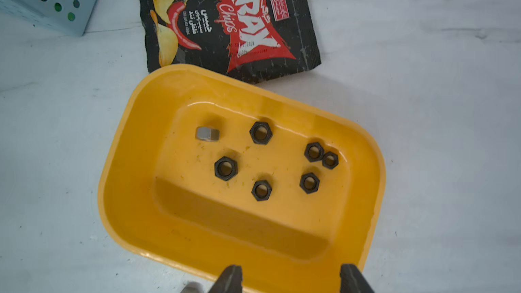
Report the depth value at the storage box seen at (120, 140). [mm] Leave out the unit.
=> 204
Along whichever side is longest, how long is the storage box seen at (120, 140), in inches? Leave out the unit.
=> 9.6
